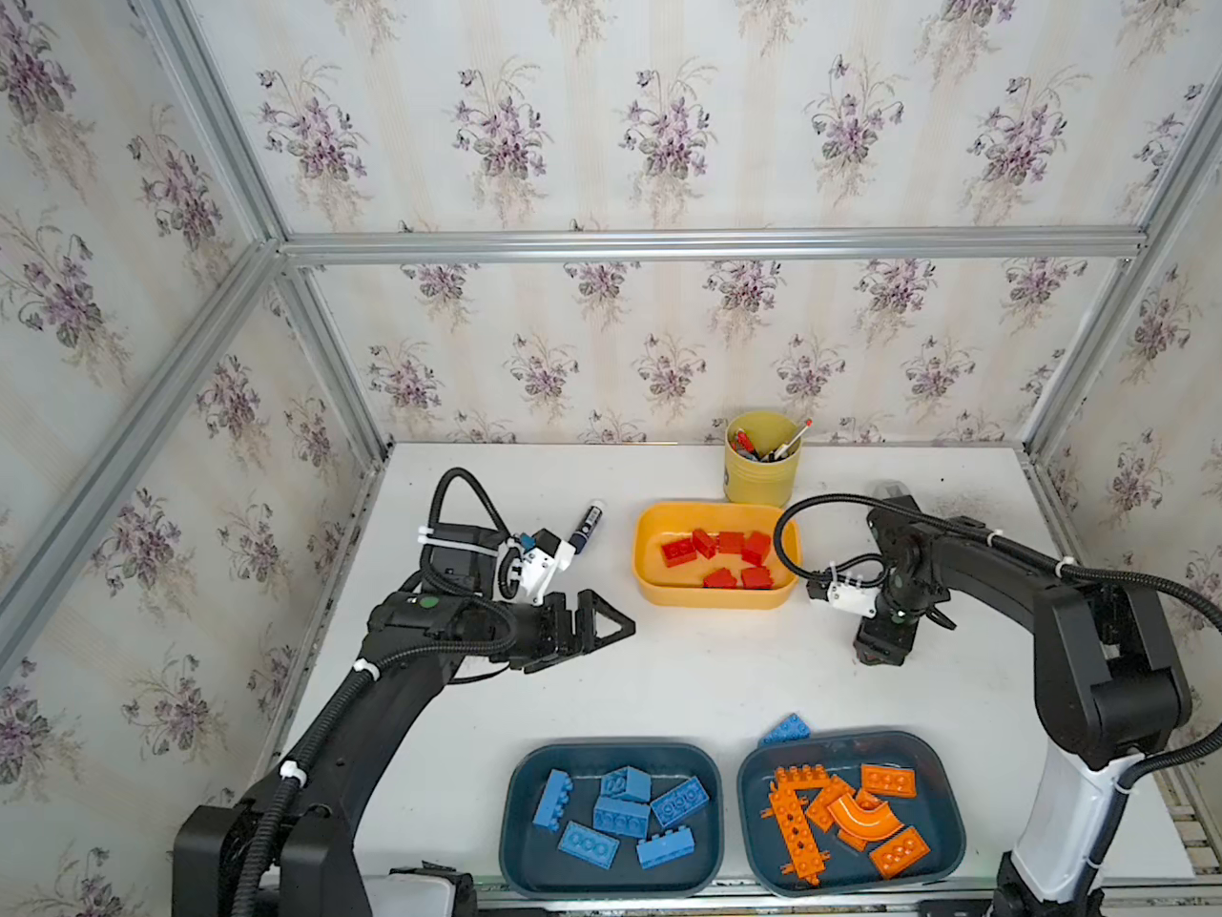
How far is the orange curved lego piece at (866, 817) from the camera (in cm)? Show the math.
Opposite edges: (828, 808), (903, 826)
Physical span ≈ 8.5 cm
Span in the image = √((903 - 828)² + (826 - 808)²) = 77 px
Focal length ≈ 700 px
Distance from the camera = focal length × physical span / span in the image = 700 × 8.5 / 77 = 77.3 cm
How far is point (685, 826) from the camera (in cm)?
79.6
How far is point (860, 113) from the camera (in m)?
0.890
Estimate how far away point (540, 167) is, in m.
0.921
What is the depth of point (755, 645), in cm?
99.0
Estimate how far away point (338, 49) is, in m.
0.805
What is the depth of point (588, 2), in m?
0.795
